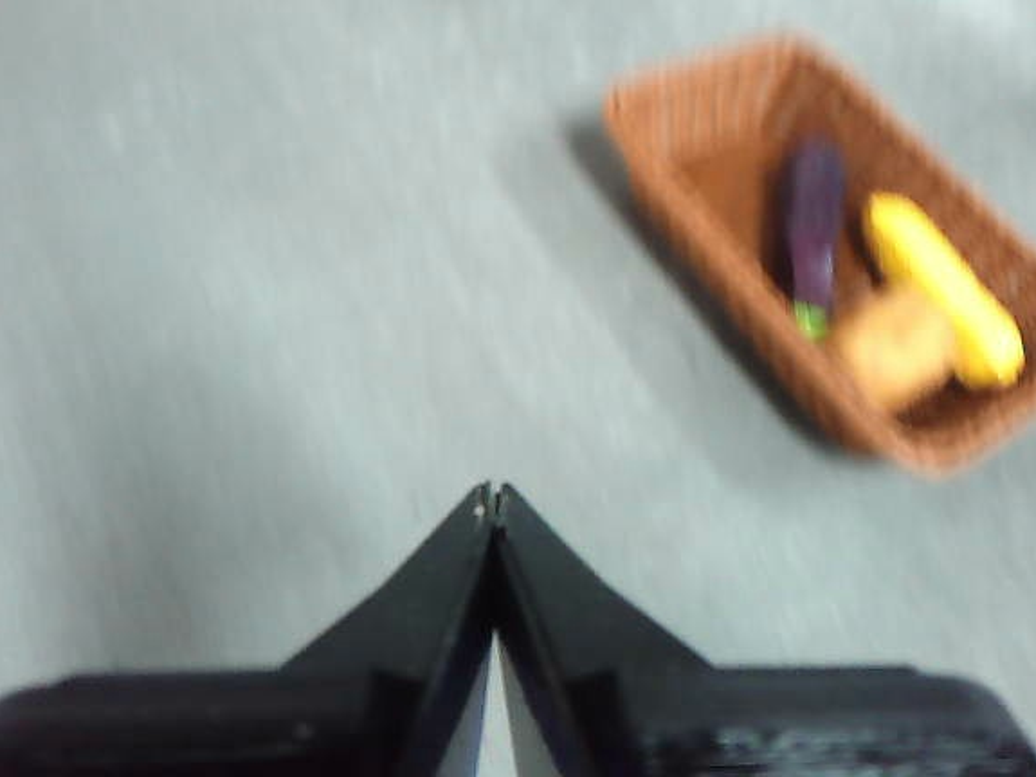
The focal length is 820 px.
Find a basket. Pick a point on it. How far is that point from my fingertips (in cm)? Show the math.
Where the fingertips would meet: pixel (492, 511), depth ≈ 13.3 cm
Basket: pixel (705, 128), depth ≈ 57.2 cm
Forward = object depth − fingertip depth = 57.2 − 13.3 = 43.9 cm
Right of the fingertips ≈ 14.8 cm
Down from the fingertips ≈ -17.8 cm
Total distance = √(forward² + right² + down²) = √(43.9² + 14.8² + (-17.8)²) = 49.6 cm
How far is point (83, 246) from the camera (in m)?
0.475
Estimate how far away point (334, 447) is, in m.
0.427
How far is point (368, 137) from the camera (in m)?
0.560
